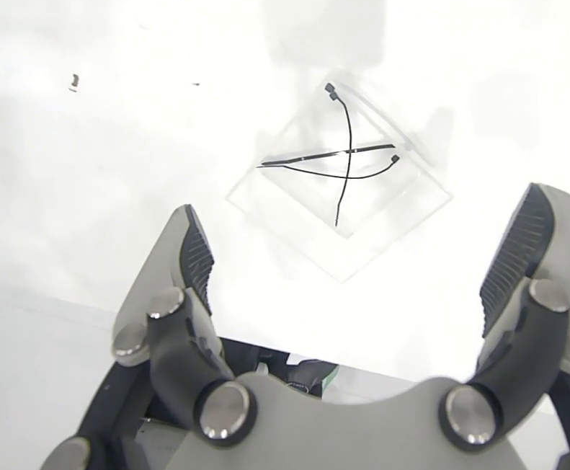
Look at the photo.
[request] Say the depth of the point at (306, 99).
(A) 18 centimeters
(B) 29 centimeters
(C) 12 centimeters
(D) 44 centimeters
[reply] A
[request] Tell me the distance from the viewpoint to the point at (518, 273).
(A) 8 centimeters
(B) 2 centimeters
(C) 4 centimeters
[reply] A
[request] Which is closer to where the photo was taken from, the point at (68, 218) or the point at (510, 143)?
(A) the point at (68, 218)
(B) the point at (510, 143)
[reply] B
[request] Could you check which is nearer to the camera, the point at (240, 327) or the point at (279, 7)?
(A) the point at (240, 327)
(B) the point at (279, 7)
[reply] B
[request] Looking at this photo, what's the depth of the point at (99, 256)?
(A) 82 centimeters
(B) 50 centimeters
(C) 31 centimeters
(D) 19 centimeters
[reply] C
